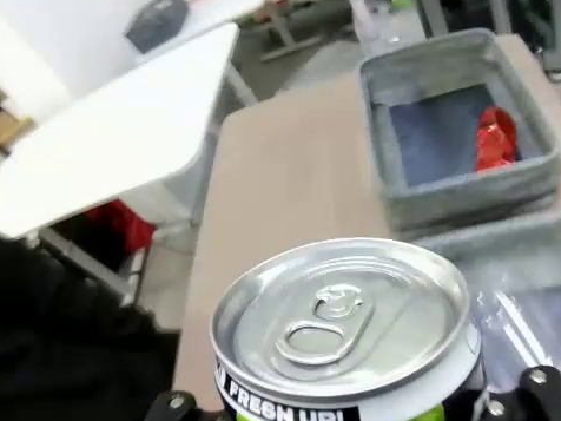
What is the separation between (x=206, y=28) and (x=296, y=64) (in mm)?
1034

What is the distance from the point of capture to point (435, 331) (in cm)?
8.7

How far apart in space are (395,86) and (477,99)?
5.23 inches

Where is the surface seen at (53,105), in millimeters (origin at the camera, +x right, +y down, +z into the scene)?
(-970, -468, 1627)

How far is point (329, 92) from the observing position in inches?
29.70

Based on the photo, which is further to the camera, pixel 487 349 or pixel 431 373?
pixel 487 349

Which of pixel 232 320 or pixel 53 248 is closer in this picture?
pixel 232 320

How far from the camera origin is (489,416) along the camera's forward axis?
0.083m

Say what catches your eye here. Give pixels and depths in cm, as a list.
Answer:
- basket (456, 192): 42.9 cm
- red can (494, 138): 47.0 cm

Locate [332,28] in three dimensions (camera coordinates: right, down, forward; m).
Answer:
(0.326, -1.145, 2.514)

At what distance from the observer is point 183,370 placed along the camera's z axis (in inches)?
21.24

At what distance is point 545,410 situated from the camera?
0.260 feet

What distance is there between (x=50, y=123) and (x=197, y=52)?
723mm

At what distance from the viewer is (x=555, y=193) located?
428mm

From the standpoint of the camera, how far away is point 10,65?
58.30 inches

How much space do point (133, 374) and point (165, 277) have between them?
141.7cm

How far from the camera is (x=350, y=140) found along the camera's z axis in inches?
25.90

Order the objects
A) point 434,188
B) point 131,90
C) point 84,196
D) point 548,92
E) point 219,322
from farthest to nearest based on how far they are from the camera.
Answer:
point 131,90 → point 84,196 → point 548,92 → point 434,188 → point 219,322
